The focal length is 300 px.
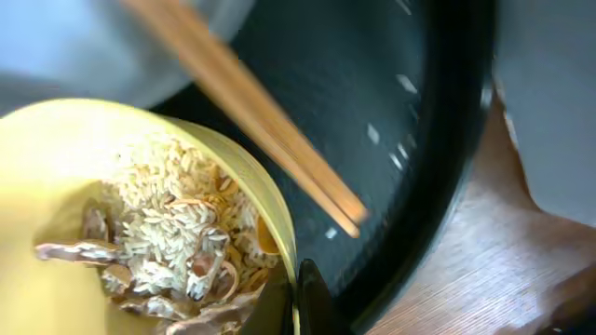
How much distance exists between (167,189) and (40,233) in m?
0.047

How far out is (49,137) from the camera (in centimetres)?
10.1

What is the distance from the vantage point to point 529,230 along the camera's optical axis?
188 millimetres

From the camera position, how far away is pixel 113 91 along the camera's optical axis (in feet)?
0.414

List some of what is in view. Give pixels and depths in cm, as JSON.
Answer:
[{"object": "yellow bowl", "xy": [56, 187], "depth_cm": 11.0}]

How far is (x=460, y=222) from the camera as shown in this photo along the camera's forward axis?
179 mm

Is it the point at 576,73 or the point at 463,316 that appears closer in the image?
the point at 576,73

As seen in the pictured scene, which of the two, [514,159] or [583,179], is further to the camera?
[514,159]

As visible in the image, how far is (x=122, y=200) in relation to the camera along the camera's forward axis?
116mm

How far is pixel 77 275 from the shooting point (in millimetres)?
115

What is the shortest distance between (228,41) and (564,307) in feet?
0.906

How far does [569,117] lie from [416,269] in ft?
0.322

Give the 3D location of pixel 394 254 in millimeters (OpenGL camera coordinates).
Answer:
(52, -47, -164)

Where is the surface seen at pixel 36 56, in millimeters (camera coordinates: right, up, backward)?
(-105, 45, -120)

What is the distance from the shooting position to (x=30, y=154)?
10.1 cm

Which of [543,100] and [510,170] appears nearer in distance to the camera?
[543,100]

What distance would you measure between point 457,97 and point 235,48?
105 mm

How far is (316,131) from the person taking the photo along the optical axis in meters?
0.147
